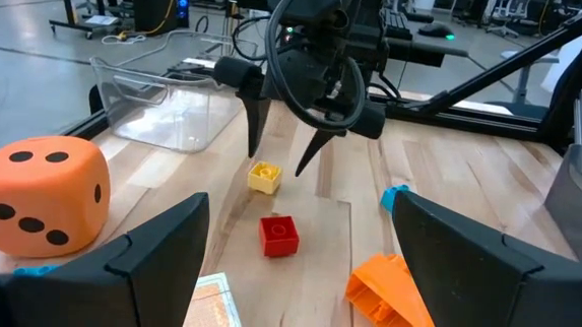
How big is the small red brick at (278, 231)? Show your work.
Real span ≈ 3.7 cm
Opposite edges: (277, 216), (281, 256)
Span in the image = √((281 − 277)² + (256 − 216)²) = 40 px
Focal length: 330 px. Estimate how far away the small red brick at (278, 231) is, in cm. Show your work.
Distance = focal length × real span / span in the image = 330 × 3.7 / 40 = 30.5 cm
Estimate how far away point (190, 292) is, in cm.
8.9
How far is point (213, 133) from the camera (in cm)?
47.0
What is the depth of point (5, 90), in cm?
239.6
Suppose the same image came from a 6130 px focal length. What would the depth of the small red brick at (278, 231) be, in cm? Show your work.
Distance = focal length × real span / span in the image = 6130 × 3.7 / 40 = 567.0 cm
